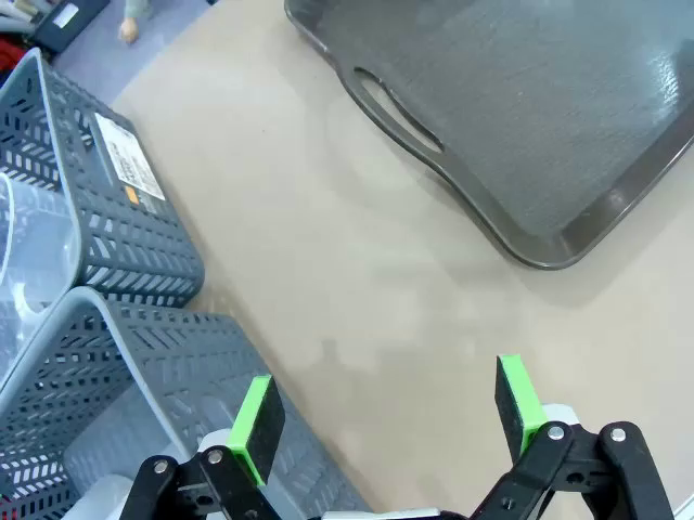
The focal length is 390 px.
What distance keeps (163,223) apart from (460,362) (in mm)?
219

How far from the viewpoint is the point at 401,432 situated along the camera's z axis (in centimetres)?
23.6

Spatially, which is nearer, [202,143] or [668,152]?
[668,152]

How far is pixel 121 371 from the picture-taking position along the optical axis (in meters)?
0.252

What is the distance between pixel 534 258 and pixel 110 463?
38.0cm

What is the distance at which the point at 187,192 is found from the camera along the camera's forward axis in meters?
0.291

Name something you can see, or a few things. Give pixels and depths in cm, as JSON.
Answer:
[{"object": "tray", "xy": [542, 108], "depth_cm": 22.9}]

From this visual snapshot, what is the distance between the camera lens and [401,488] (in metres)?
0.232

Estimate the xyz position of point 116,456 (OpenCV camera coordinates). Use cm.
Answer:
(-20.9, 17.0, 28.0)

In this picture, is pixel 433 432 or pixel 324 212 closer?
pixel 433 432

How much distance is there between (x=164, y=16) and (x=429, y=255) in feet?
6.722

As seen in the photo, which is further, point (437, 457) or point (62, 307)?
point (437, 457)

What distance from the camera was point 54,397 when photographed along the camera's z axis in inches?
8.21

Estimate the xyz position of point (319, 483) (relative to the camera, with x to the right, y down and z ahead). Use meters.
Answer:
(-0.018, 0.127, 0.206)

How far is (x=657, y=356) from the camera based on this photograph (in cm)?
20.0

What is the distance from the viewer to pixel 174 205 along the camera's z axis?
0.959ft

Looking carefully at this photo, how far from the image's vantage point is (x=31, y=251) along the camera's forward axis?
205mm

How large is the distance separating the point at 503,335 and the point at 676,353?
0.429 ft
